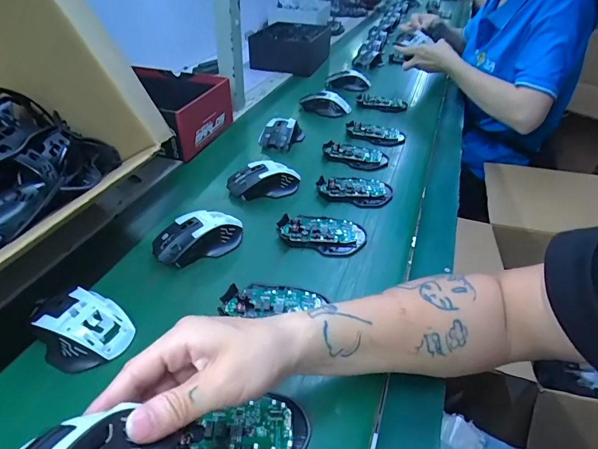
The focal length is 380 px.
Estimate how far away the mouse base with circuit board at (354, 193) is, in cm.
58.8
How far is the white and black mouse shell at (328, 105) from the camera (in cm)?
84.7
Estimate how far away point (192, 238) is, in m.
0.46
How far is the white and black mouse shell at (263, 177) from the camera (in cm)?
57.7
